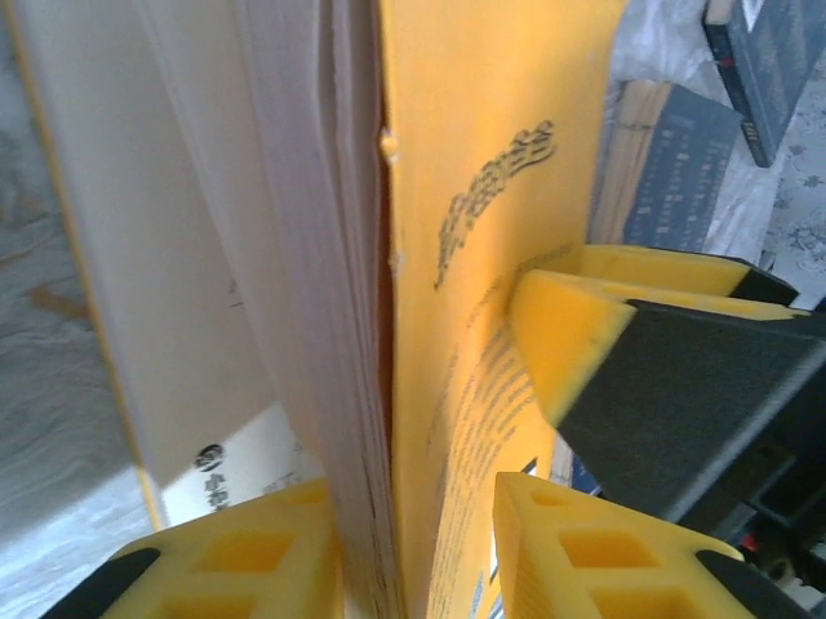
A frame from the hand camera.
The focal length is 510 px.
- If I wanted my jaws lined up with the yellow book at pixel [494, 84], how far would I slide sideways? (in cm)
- 1.4 cm right to line up with the yellow book at pixel [494, 84].
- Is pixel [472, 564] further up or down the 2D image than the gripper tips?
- Pixel [472, 564] is further down in the 2D image.
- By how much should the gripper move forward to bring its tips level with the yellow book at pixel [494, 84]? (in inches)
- 1.9 in ahead.
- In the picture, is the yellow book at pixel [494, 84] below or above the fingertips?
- The yellow book at pixel [494, 84] appears above the fingertips in the picture.
